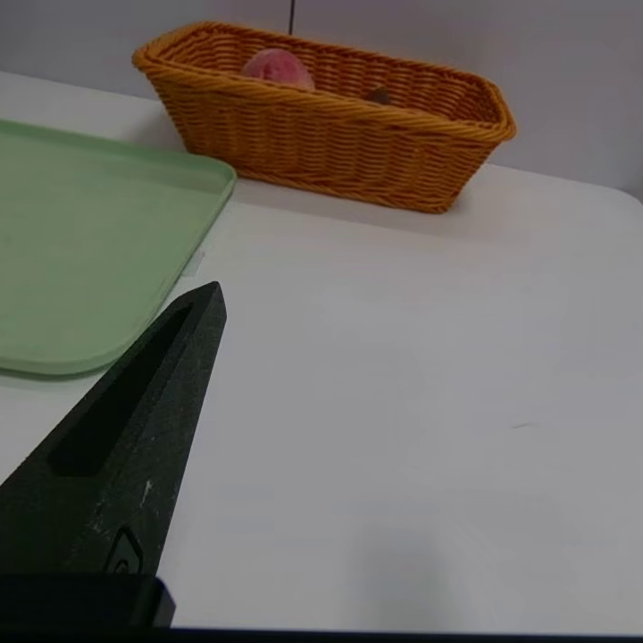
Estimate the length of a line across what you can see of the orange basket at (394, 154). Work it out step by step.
Physical size: about 25.2 cm
Opposite edges: (152, 83), (491, 151)
Apparent size = sqrt((491 - 152)^2 + (151 - 83)^2) = 346 px
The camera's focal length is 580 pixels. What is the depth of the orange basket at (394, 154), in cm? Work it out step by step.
Depth = focal length * physical size / apparent size = 580 * 25.2 / 346 = 42.2 cm
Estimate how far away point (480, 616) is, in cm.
21.0
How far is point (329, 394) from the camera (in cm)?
28.8
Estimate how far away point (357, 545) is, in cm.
22.4
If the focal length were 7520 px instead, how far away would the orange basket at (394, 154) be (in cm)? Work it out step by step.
Depth = focal length * physical size / apparent size = 7520 * 25.2 / 346 = 547.7 cm
